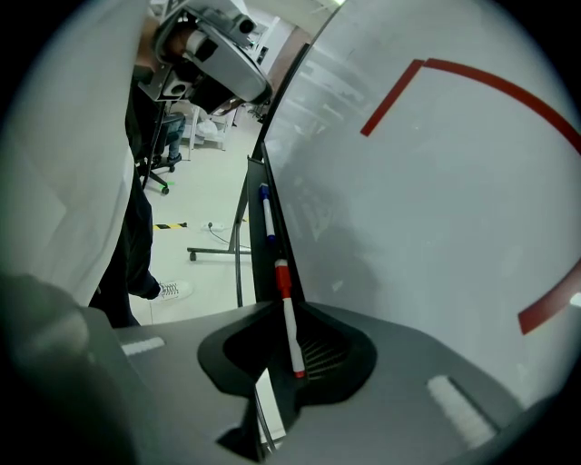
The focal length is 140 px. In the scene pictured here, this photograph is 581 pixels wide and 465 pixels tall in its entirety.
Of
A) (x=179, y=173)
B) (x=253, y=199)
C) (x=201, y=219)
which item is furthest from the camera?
(x=179, y=173)

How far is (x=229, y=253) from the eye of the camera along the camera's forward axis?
823 mm

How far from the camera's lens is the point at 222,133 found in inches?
60.17

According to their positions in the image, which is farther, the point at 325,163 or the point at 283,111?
the point at 283,111

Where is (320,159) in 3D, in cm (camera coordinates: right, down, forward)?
(3.0, -7.4, 13.0)

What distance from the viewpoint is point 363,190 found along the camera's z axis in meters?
0.085

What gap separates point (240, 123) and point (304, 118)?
3.329 m

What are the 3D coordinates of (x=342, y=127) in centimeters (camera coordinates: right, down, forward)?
(4.7, -9.5, 10.3)

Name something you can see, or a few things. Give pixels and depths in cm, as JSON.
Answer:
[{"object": "blue marker", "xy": [266, 208], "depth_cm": 19.4}]

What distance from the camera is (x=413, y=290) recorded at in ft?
0.169

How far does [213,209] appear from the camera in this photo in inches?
41.34

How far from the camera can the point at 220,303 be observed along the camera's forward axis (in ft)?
2.269

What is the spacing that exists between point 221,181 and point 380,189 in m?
1.507

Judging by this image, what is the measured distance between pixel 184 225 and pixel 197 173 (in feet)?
2.257

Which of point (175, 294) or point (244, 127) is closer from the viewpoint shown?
point (175, 294)

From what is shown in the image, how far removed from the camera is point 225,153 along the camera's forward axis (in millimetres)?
1592

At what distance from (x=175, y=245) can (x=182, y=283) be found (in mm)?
279

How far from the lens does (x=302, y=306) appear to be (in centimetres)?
10.0
